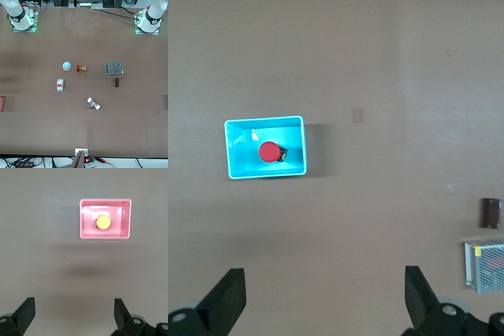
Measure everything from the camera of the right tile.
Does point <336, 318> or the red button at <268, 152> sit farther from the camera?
point <336, 318>
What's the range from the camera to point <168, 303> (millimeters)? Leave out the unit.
608
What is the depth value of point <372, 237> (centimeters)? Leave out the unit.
58.4
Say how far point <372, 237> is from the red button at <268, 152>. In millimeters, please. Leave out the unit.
282
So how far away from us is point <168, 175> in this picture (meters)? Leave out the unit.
0.587
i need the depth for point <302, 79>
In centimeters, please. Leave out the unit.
56.5
